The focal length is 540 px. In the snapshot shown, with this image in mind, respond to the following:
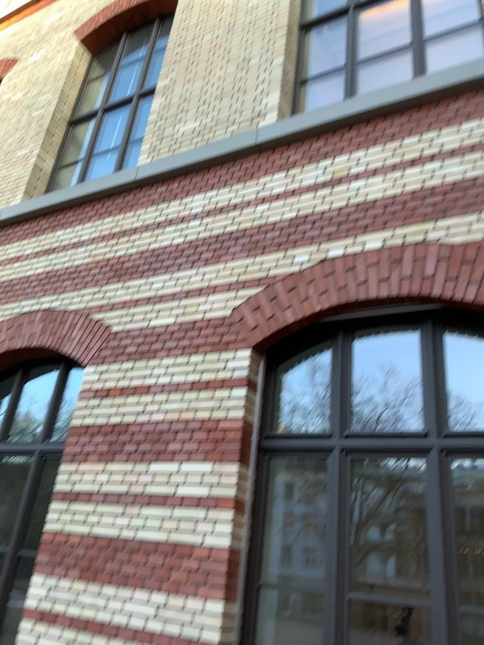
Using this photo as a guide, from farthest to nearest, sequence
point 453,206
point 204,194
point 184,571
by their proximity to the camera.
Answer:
point 204,194 → point 453,206 → point 184,571

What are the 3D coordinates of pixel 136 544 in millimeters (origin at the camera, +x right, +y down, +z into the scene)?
(-668, 1456, 3412)

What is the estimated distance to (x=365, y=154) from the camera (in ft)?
13.1

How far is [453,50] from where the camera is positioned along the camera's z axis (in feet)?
14.2

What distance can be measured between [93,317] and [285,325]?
1863mm

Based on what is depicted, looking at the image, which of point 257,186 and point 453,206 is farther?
point 257,186

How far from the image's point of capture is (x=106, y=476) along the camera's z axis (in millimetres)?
3781

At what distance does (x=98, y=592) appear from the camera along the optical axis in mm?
3391

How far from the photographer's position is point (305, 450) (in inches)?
134

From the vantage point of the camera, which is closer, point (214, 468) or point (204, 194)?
point (214, 468)

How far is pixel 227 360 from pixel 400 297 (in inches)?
48.8

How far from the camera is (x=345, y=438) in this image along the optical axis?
327 centimetres

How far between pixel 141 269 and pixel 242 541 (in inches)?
96.0

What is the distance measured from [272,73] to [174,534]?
378cm

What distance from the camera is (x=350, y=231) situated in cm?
370

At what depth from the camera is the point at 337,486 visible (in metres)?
3.18

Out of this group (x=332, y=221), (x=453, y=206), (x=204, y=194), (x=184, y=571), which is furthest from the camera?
(x=204, y=194)

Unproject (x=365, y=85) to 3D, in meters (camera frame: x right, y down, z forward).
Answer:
(1.07, -1.98, 4.59)

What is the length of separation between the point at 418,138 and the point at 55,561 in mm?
3887

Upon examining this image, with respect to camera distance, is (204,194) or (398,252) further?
(204,194)

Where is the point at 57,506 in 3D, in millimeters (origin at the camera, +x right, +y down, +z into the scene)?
(-1321, 1376, 3863)

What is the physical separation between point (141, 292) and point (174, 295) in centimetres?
36

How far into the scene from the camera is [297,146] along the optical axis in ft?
14.1
